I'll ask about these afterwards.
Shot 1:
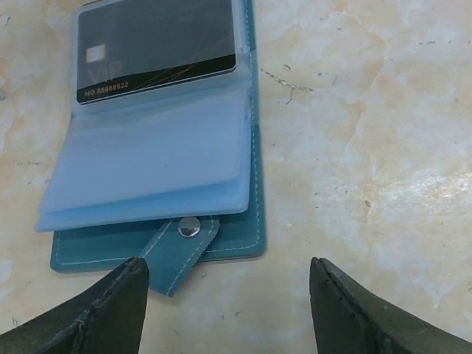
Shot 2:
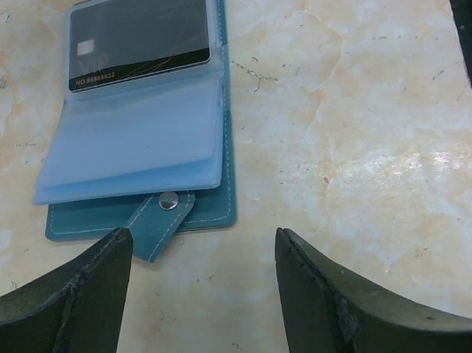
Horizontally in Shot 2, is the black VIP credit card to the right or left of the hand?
Left.

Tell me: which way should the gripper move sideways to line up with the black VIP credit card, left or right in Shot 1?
Left.

